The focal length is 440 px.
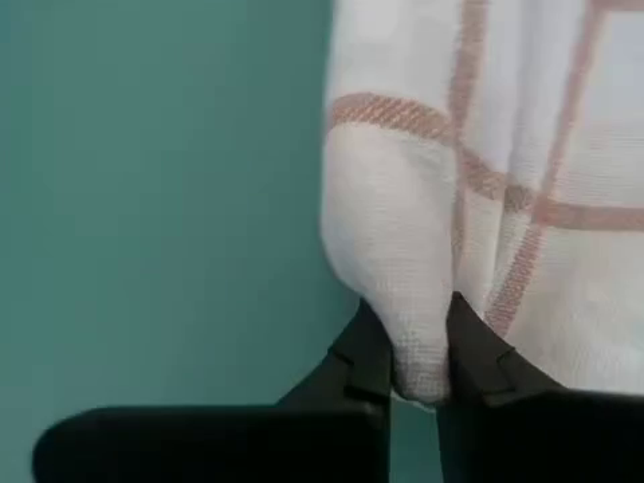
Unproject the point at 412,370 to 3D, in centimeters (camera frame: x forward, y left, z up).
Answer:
(8.1, -1.7, -2.5)

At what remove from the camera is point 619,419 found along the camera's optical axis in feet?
0.112

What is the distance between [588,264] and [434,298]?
54 millimetres

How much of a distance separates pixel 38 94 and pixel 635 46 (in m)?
0.178

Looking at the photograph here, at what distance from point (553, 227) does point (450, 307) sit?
4.3 centimetres

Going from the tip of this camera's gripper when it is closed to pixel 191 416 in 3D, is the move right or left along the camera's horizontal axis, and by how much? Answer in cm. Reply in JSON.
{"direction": "left", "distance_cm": 2.9}

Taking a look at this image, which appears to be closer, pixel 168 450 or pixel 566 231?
pixel 168 450

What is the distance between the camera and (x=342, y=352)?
7.3cm

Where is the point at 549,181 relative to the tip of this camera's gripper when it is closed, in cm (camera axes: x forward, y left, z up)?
(0.5, -4.3, 3.5)

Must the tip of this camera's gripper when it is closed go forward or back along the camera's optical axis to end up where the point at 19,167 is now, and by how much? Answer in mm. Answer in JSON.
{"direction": "forward", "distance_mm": 32}

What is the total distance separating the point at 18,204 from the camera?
0.140 metres

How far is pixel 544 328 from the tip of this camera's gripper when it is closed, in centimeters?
4.0

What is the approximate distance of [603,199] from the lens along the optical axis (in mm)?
112

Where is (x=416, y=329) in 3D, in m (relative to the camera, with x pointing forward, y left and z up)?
(0.082, -0.018, -0.017)

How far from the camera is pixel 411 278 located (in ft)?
0.284

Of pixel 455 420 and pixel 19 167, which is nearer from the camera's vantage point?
pixel 455 420

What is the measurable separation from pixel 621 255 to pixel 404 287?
0.068 metres

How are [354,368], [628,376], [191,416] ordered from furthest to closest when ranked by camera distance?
[628,376] → [354,368] → [191,416]

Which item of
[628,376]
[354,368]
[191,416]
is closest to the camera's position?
[191,416]

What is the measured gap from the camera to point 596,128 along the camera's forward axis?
11.5 centimetres

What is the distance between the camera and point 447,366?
7.8 cm

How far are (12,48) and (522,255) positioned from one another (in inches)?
6.51

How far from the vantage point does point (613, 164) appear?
113 millimetres

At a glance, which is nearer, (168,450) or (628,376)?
(168,450)

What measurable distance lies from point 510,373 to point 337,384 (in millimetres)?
27

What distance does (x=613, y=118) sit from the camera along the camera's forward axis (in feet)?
0.377

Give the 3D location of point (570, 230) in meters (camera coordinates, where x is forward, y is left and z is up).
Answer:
(0.112, -0.067, 0.003)
